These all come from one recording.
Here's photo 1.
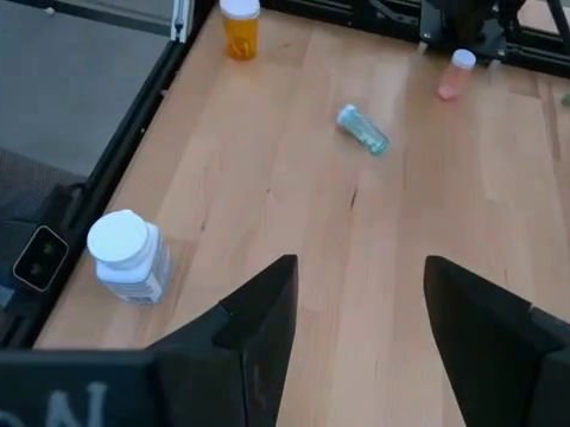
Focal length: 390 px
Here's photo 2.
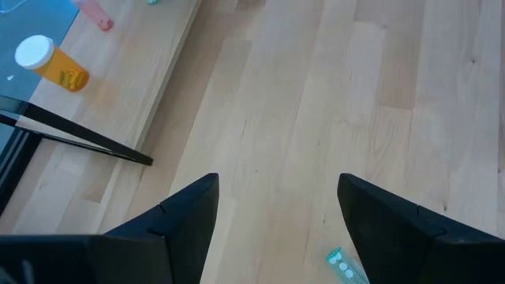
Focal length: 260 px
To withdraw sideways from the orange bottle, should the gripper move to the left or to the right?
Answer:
right
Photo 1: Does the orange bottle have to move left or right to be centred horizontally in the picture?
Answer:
left
